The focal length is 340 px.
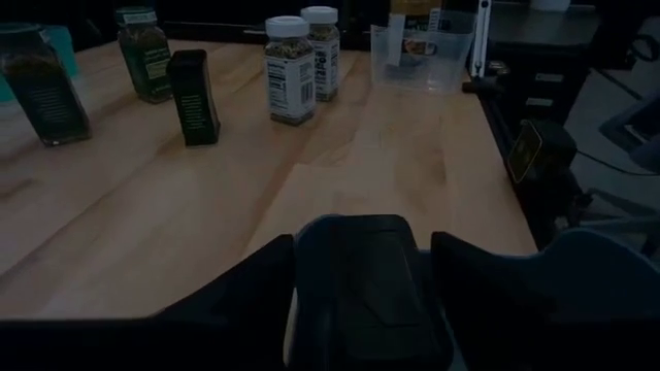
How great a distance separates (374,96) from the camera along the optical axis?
0.469 m

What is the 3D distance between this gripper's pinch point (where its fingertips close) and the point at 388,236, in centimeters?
1.2

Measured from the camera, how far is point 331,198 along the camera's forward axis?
0.280m

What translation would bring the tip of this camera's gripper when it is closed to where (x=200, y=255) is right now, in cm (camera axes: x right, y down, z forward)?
(-10.0, 2.6, 11.8)

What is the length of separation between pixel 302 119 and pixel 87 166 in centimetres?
21.8

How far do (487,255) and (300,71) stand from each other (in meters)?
0.308

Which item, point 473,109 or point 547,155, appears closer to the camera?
point 547,155

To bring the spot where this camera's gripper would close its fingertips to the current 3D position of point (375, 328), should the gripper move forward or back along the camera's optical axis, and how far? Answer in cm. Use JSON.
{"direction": "back", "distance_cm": 2.1}

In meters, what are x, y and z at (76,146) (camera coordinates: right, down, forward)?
(-0.263, -0.043, 0.340)

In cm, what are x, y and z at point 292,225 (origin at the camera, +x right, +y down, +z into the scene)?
(-3.0, 2.8, 25.3)

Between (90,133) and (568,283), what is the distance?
1.430 ft

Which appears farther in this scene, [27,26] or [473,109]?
[473,109]

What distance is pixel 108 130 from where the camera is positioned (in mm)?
371

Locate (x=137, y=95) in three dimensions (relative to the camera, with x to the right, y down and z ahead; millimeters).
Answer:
(-258, -124, 439)

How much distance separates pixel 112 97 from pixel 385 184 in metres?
0.392

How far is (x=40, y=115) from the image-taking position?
320 millimetres

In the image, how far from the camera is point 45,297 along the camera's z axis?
0.198 metres

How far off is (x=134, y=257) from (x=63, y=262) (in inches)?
1.76

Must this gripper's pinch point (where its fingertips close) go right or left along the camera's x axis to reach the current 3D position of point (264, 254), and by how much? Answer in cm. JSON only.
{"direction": "left", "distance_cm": 2.7}

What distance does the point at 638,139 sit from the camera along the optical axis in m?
1.079

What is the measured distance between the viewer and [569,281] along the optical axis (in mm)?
164

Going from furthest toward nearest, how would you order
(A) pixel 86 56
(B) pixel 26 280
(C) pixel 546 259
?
1. (A) pixel 86 56
2. (B) pixel 26 280
3. (C) pixel 546 259

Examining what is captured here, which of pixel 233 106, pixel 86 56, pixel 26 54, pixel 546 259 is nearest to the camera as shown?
pixel 546 259

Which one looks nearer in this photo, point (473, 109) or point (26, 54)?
point (26, 54)

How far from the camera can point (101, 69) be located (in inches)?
21.33

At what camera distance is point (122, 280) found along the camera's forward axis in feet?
0.685

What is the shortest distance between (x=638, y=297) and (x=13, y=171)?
455 millimetres
